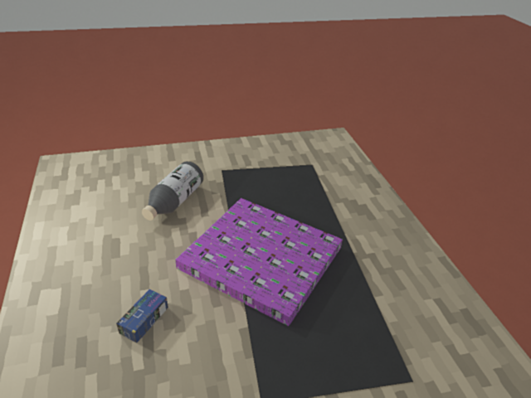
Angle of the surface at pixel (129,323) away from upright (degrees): 89
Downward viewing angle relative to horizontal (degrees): 38
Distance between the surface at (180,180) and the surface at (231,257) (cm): 24
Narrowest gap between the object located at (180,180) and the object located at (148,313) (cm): 20
